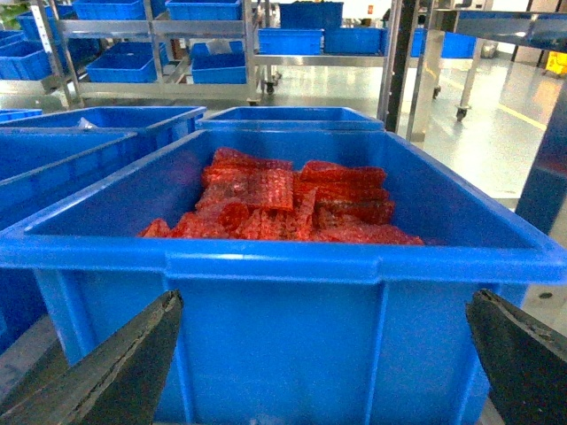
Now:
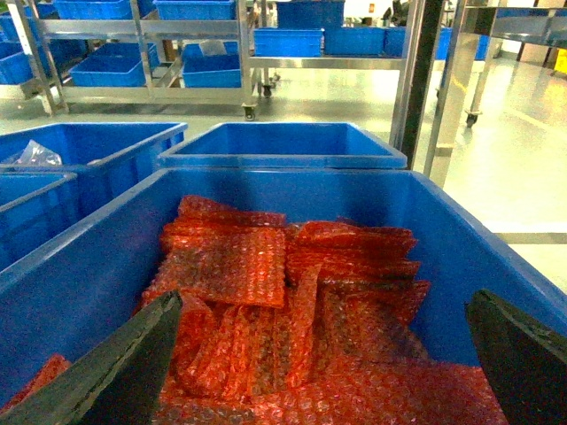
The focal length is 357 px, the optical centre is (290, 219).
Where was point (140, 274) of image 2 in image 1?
[191, 195]
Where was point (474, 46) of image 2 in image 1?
[441, 40]
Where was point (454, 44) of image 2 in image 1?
[425, 39]
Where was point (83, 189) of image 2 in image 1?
[140, 145]
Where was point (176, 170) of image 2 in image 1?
[211, 130]
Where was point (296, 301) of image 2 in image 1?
[301, 208]
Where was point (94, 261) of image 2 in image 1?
[169, 173]
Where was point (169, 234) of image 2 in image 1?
[208, 173]
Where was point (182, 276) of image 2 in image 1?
[222, 195]
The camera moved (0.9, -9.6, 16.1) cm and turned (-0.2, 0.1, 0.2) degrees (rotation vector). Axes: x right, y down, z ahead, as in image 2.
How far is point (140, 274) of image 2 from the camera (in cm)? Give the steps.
In image 1: (191, 195)
Lens distortion: small
Without the rotation = (191, 195) rotated by (0.2, -0.1, -0.2) degrees = (190, 194)
Parallax in y = 194 − 274 = -80 px
Pixels from centre = 194 − 219 = -25 px
Depth = (focal length × move down − pixels from centre × move ahead) ÷ parallax = (357 × (-9.6) − (-25) × 16.1) ÷ (-80) = (-3427.2 − (-402.5)) ÷ (-80) = -3024.7 ÷ (-80) = 37.8 cm
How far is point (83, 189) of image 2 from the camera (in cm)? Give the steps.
In image 1: (140, 145)
Lens distortion: small
Without the rotation = (140, 145) rotated by (0.2, -0.1, -0.2) degrees = (139, 144)
Parallax in x = 139 − 83 = 56 px
Pixels from centre = 139 − 290 = -151 px
Depth = (focal length × move right − pixels from centre × move ahead) ÷ parallax = (357 × 0.9 − (-151) × 16.1) ÷ 56 = (321.3 − (-2431.1)) ÷ 56 = 2752.4 ÷ 56 = 49.1 cm
